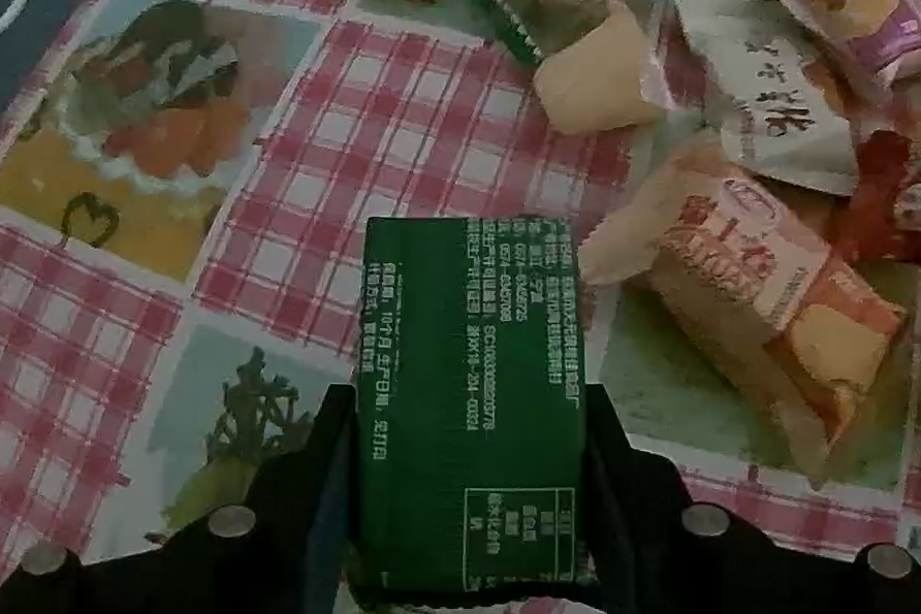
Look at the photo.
How wide is the green packet at pixel (x=471, y=334) where the fingers would close on it?
A) 10 cm
B) 2 cm
C) 4 cm
D) 6 cm
C)
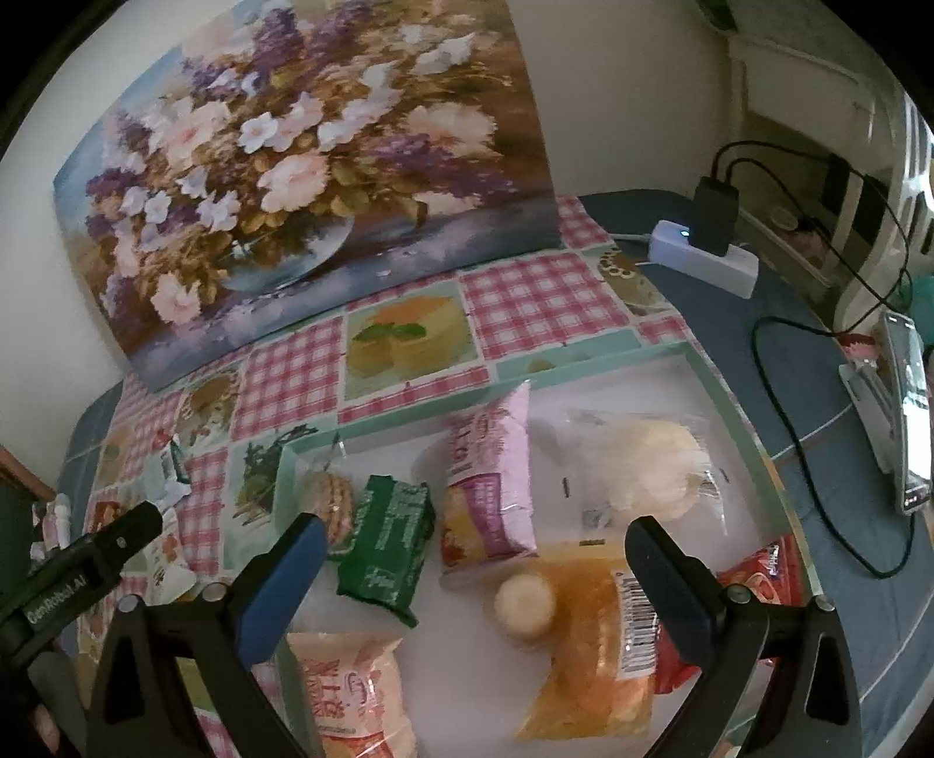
How wide is the pink cake-roll packet at pixel (x=488, y=498) where the fingers would close on it?
A) 4 cm
B) 3 cm
A)
